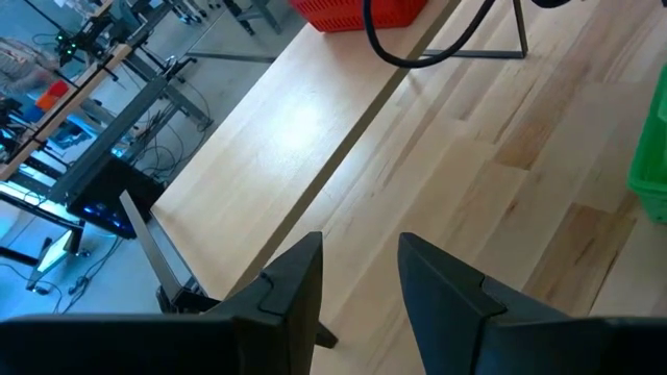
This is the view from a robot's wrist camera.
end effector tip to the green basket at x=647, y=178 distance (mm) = 224
